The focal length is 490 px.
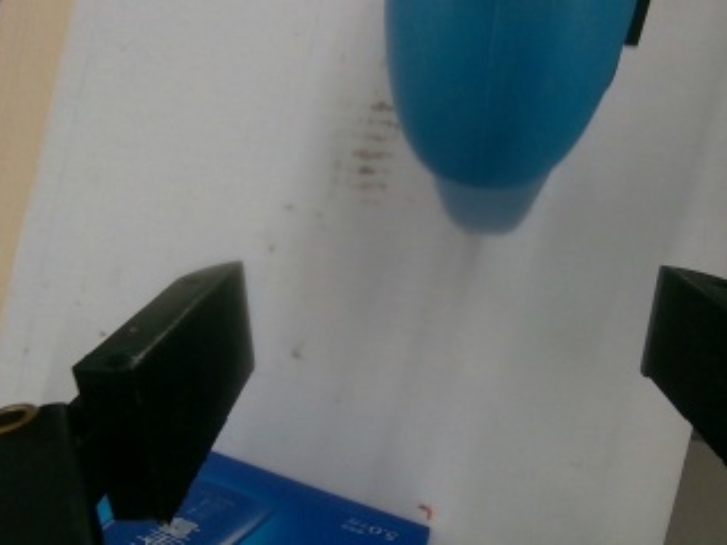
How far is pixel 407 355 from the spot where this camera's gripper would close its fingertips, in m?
0.223

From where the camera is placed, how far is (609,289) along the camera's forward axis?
0.302 metres

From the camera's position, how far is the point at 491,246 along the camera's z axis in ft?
1.050

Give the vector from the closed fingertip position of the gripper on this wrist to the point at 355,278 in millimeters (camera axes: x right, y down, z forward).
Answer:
(-22, -4, 228)

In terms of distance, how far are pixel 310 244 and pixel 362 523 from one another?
0.186 m

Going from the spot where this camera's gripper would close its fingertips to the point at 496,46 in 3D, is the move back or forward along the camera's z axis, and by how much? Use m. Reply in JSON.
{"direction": "back", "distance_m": 0.020}

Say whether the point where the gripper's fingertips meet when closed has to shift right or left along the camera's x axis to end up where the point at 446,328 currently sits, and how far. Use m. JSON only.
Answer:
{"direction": "right", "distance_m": 0.038}

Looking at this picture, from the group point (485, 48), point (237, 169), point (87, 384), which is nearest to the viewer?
point (87, 384)

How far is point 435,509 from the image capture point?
32.1cm

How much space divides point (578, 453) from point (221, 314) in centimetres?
28.7

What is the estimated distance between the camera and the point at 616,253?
302 millimetres

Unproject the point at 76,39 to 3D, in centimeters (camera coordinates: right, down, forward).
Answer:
(-22.5, -18.3, 40.1)

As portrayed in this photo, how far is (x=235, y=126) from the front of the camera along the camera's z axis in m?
0.366

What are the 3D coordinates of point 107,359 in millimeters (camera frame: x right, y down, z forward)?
(-35, 12, 69)

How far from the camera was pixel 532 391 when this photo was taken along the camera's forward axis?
310 mm

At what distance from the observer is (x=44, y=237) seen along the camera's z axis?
40.1 cm

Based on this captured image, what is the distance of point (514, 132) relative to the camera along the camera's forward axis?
10.4cm

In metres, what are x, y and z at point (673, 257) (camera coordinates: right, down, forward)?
(0.194, -0.009, 0.294)

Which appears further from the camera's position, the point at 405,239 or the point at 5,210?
the point at 5,210

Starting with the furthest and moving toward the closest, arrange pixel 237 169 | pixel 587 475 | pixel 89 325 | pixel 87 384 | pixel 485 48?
pixel 89 325 → pixel 237 169 → pixel 587 475 → pixel 485 48 → pixel 87 384

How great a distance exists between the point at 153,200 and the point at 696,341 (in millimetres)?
373

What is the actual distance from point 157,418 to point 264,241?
0.952 ft

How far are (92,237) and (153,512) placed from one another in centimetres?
36.7

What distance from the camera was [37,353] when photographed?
0.398 meters

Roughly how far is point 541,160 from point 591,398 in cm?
24.4

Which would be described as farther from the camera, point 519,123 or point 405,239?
point 405,239

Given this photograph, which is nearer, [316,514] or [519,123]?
[519,123]
